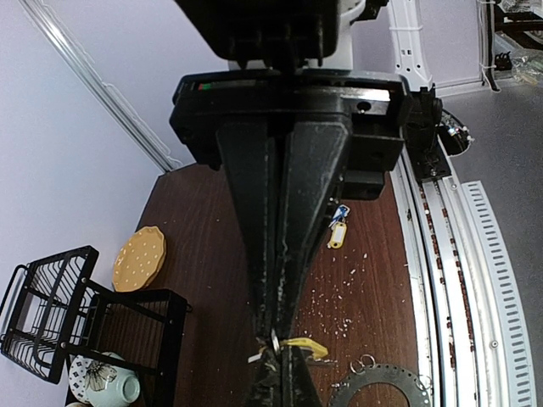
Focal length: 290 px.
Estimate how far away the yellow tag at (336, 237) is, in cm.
51.6
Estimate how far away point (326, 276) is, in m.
0.45
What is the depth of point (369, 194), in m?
0.14
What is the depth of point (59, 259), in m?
0.40
